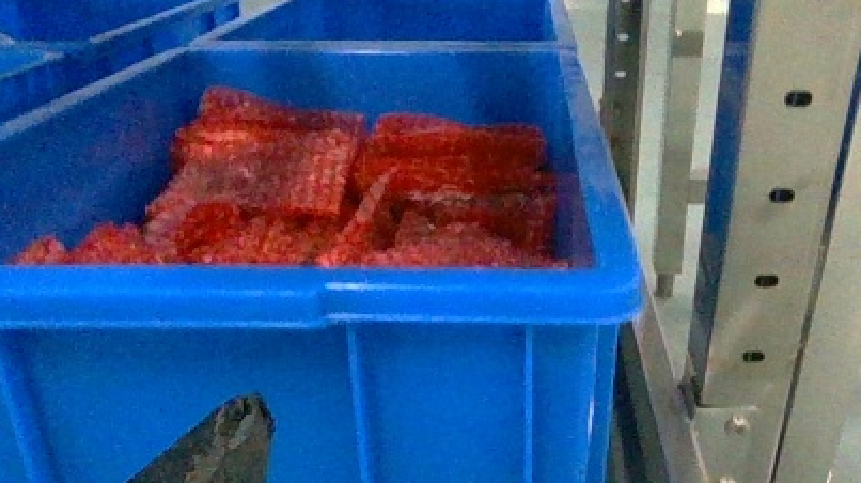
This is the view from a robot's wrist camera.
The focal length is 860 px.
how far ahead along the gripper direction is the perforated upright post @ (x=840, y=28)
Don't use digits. Twenty-nine centimetres
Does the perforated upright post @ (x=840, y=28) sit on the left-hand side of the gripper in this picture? No
